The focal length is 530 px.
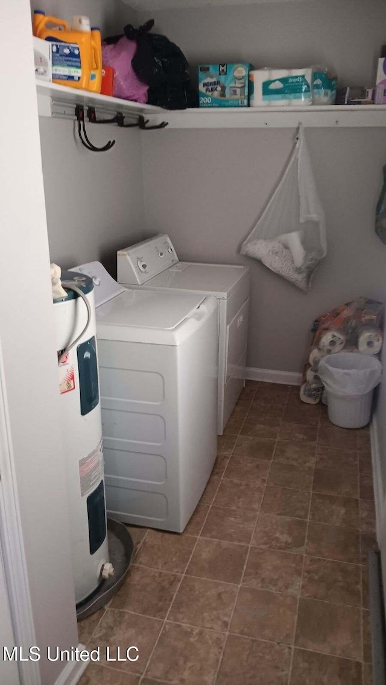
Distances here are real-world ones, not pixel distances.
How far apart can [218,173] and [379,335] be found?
1.35 meters

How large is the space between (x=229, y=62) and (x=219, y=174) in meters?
0.61

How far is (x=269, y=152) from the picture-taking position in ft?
10.2

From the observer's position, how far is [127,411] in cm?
207

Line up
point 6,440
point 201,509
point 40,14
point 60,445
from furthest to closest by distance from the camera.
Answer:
point 201,509 → point 40,14 → point 60,445 → point 6,440

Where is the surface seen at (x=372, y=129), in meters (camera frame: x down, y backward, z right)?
(-1.17, -2.92, 0.98)

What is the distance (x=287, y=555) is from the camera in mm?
2066

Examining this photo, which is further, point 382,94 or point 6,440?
point 382,94

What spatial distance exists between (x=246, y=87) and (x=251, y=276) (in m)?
1.08

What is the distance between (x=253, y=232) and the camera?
3.24 m

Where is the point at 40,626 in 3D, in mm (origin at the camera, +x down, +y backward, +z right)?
(736, -1382, -395)

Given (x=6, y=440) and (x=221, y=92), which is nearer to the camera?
(x=6, y=440)

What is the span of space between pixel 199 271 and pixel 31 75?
1.97 meters

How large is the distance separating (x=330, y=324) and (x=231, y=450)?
0.97 meters

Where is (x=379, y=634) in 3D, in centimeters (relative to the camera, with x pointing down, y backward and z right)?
(93, -171, 59)

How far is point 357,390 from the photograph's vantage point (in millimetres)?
2822

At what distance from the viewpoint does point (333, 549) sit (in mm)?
2094

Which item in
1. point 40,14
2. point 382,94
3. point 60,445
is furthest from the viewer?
point 382,94

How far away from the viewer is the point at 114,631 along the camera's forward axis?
1.75 meters

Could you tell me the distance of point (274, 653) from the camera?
5.45 ft

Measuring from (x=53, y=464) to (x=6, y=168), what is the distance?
0.74 metres

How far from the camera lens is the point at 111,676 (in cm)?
160

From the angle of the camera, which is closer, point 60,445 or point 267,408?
point 60,445
